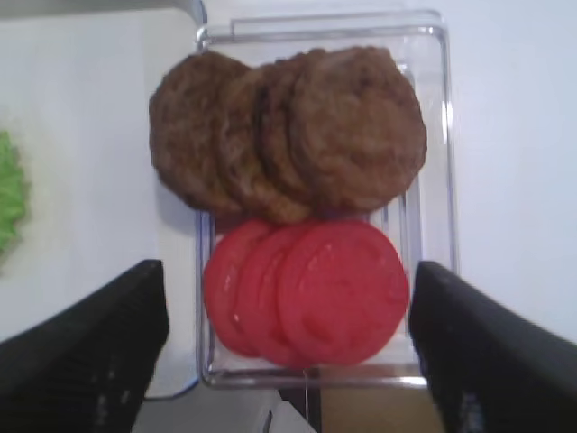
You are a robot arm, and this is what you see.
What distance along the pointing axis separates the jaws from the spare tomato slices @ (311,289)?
3.6 in
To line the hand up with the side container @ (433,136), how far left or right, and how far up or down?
3.5 in right, 0.3 in up
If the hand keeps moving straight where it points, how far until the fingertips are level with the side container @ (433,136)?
6.3 in
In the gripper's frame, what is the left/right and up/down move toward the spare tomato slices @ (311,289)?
0.5 in right, 2.3 in down
